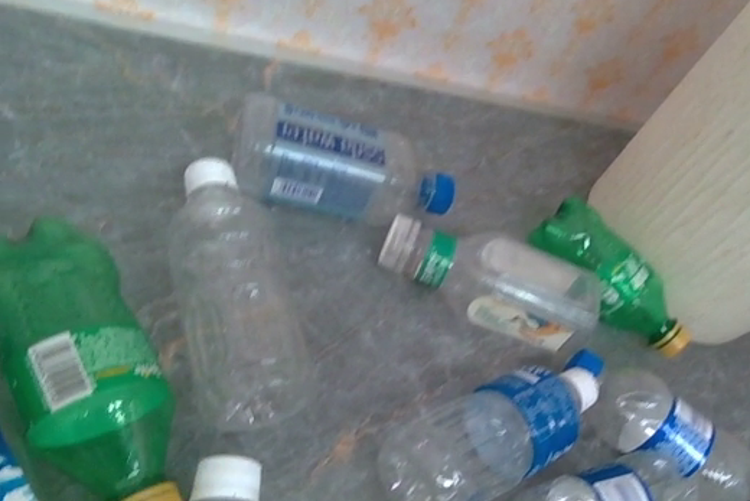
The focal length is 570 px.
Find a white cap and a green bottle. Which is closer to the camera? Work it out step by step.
White cap: at (222, 477), depth ~ 26.2 cm
Green bottle: at (576, 233), depth ~ 47.0 cm
Depths: 26.2 < 47.0
Answer: white cap
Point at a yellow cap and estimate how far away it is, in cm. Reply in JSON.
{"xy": [678, 337], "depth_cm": 48.2}
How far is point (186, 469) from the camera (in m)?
0.297
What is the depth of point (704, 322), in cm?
52.2
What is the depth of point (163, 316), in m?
0.332
